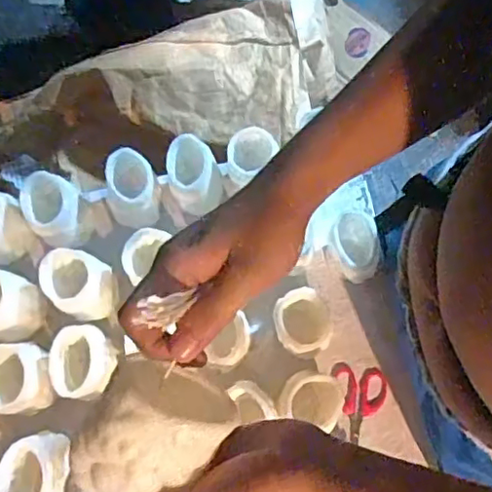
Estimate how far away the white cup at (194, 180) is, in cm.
73.7
